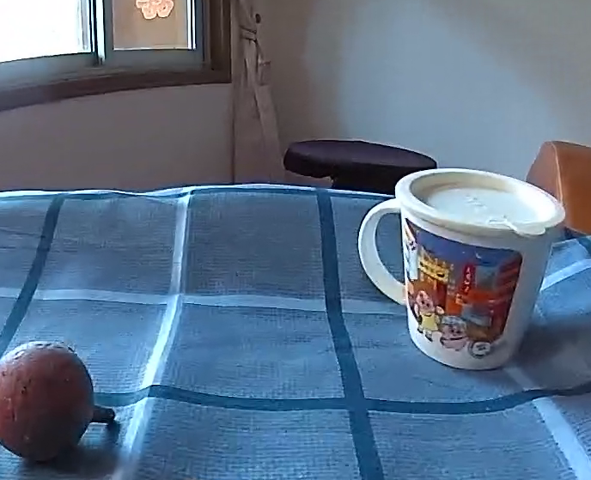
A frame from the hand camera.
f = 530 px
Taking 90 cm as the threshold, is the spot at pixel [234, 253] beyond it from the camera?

No

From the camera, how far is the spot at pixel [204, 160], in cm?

227.4 cm

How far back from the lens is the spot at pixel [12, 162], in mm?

1408 mm

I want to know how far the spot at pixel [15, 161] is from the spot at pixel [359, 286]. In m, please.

1.398 m

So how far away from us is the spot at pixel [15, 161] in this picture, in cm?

141.9 cm

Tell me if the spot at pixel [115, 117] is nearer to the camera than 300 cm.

Yes

